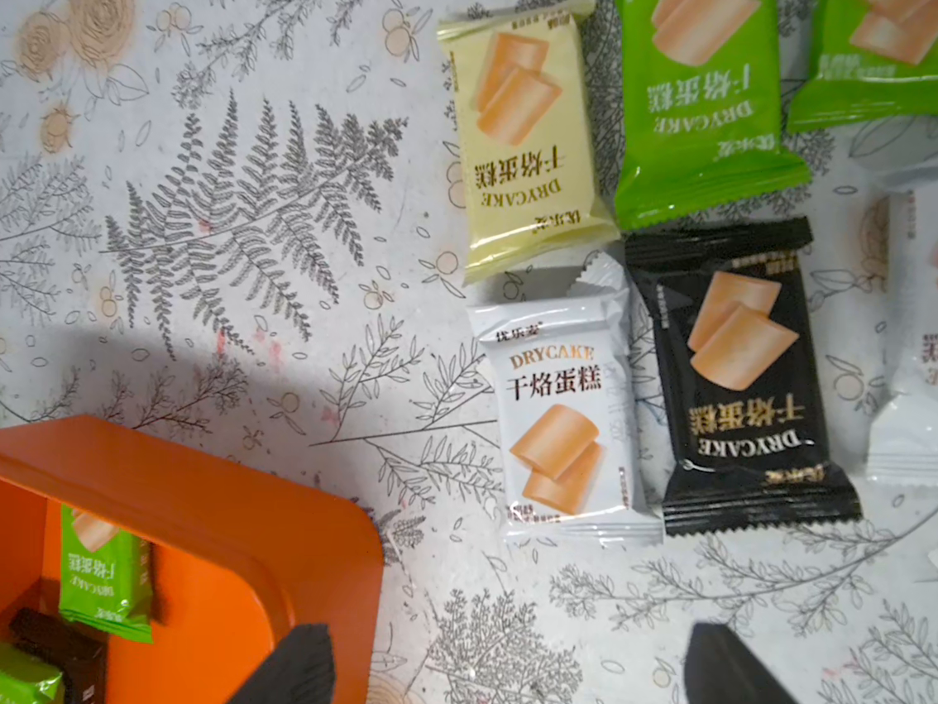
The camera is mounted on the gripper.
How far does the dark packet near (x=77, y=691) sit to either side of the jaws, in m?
Left by 0.194 meters
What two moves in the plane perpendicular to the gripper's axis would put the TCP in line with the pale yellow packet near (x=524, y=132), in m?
Right by 0.004 meters; up by 0.063 meters
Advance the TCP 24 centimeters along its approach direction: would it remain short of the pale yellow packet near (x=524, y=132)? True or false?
False
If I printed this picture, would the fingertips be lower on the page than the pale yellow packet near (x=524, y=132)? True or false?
True
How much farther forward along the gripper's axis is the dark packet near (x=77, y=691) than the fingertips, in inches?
3.6 inches
